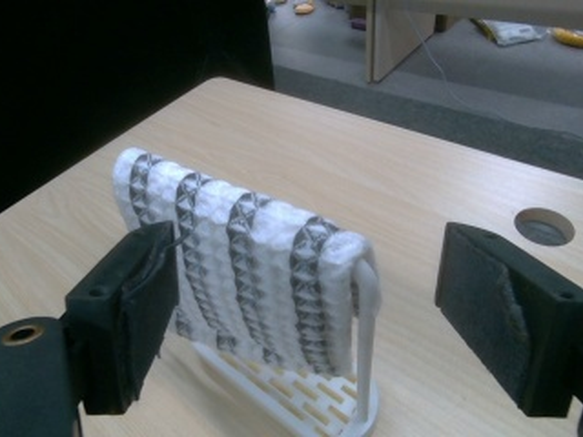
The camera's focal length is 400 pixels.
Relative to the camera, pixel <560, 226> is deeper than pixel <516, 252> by 31.3 centimetres.
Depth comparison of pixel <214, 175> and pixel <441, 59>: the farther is pixel <441, 59>.
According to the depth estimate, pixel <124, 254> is 7.8 centimetres from the camera.
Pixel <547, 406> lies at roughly 7.2 centimetres from the camera.
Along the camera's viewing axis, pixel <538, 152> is 136.8 centimetres out.
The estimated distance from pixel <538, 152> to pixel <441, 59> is 72.0 centimetres.
